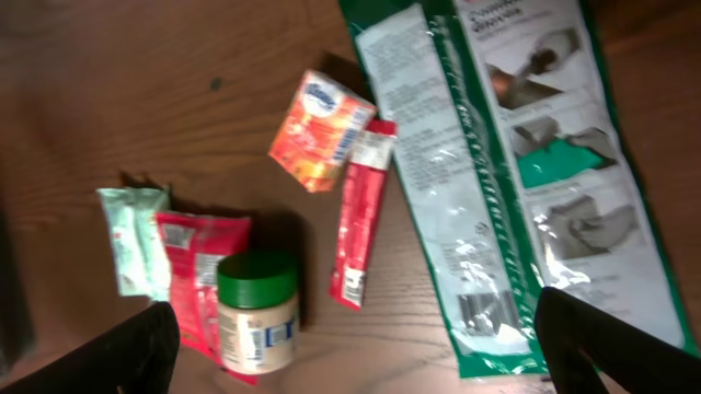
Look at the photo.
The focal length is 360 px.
Ignoring left-right and up-down, how far ahead of the fingers along the tool axis is the barcode at 487,308? Reply in plain English.
The barcode at 487,308: 4.5 in.
To grab the barcode at 487,308, do I steer left or right? Reply in plain English.
Right.
Tell me whether the jaws would still fall short of the red snack bag at 370,154 once pushed 10 in along their axis.
no
Should the end effector go left or right so it's aligned with the red snack bag at 370,154? Reply in plain English.
Right!
The distance from the gripper fingertips to the green-lidded jar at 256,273 is what? Reply in plain English.
About 7.7 in straight-line.
